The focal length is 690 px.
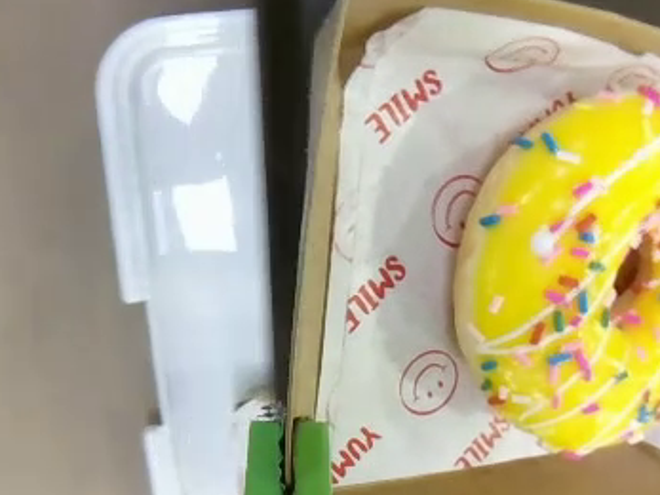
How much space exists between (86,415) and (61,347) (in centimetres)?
5.9

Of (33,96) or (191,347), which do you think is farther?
(191,347)

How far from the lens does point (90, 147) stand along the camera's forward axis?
435mm

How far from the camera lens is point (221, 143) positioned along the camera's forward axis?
440 millimetres

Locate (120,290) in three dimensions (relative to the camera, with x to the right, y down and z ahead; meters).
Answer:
(-0.145, 0.029, 0.465)

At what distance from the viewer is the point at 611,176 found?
148 mm

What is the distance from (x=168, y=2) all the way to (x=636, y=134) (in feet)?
1.12

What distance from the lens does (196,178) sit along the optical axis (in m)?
0.45

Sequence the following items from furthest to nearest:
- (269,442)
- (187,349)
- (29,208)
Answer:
(187,349) > (29,208) > (269,442)

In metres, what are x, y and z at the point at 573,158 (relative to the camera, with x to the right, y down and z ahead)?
(0.054, -0.020, 0.148)

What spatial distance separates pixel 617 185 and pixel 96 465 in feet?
1.54

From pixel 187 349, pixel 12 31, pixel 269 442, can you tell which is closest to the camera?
pixel 269 442

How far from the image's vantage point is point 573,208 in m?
0.15

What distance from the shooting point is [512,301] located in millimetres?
151

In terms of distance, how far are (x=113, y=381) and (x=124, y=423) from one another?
0.120 ft

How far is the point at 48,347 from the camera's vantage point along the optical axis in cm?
46.9

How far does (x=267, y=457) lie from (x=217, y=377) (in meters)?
0.36

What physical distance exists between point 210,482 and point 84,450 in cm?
10.2

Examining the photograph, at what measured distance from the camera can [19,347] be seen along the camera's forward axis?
46.6 centimetres

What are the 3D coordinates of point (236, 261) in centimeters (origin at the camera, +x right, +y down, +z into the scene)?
(-6.3, 0.9, 46.5)

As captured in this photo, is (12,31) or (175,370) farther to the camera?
(175,370)

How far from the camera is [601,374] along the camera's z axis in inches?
6.40
